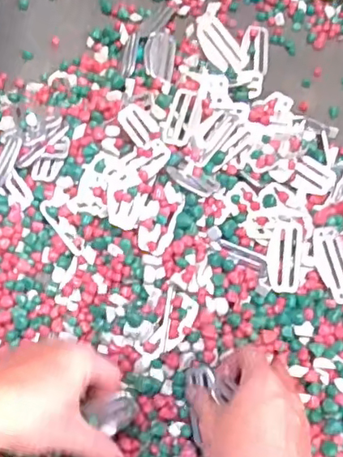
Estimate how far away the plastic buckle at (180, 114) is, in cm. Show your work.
Opposite edges: (186, 89), (174, 145)
Real size ≈ 5.1 cm
Apparent size = √((186 − 174)² + (145 − 89)²) = 57 px
Focal length ≈ 560 px
Distance from the camera = focal length × real size ÷ apparent size = 560 × 5.1 ÷ 57 = 50.1 cm
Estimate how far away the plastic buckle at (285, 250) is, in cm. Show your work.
Opposite edges: (289, 218), (283, 292)
Real size ≈ 6.4 cm
Apparent size = √((289 − 283)² + (292 − 218)²) = 74 px
Distance from the camera = focal length × real size ÷ apparent size = 560 × 6.4 ÷ 74 = 48.4 cm
